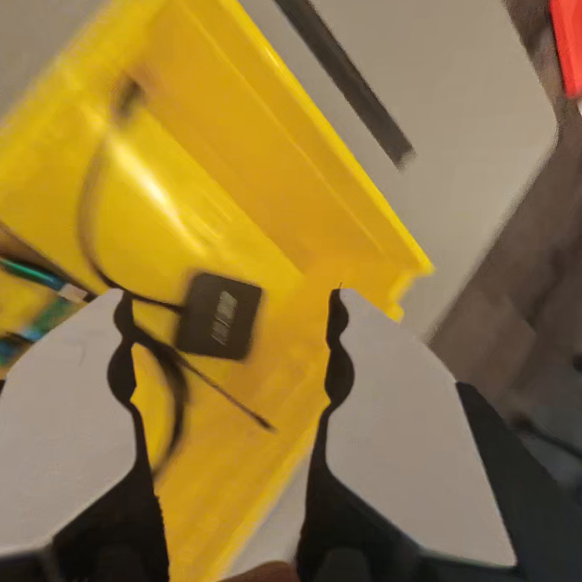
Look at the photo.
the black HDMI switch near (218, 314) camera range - 0.310 meters
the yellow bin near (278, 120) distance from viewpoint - 0.247 meters
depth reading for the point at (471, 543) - 0.063 meters
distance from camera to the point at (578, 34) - 1.522 meters
